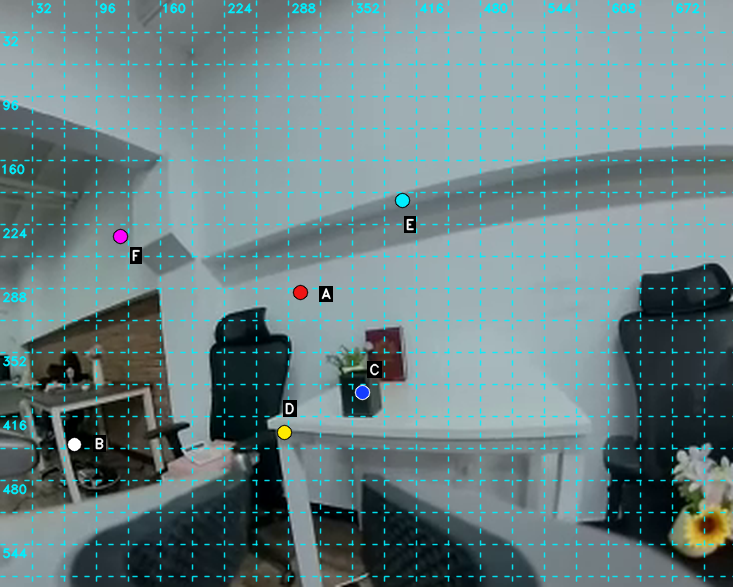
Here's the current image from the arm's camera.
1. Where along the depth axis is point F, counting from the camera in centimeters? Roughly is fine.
around 190 cm
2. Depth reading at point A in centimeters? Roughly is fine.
around 145 cm
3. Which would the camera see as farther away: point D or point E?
point E
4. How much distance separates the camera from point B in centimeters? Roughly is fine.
around 209 cm
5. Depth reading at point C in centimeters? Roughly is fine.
around 76 cm
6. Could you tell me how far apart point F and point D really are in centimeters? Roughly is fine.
around 221 cm
